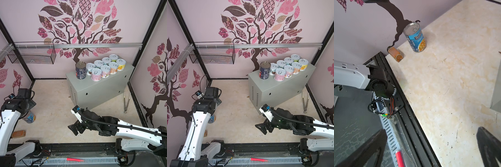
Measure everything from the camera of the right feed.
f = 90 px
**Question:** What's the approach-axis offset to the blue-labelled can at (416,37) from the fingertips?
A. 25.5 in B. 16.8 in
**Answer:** B.

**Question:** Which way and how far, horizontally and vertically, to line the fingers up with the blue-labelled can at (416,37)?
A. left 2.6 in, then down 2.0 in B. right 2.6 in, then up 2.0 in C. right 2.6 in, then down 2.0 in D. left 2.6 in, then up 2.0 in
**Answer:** D.

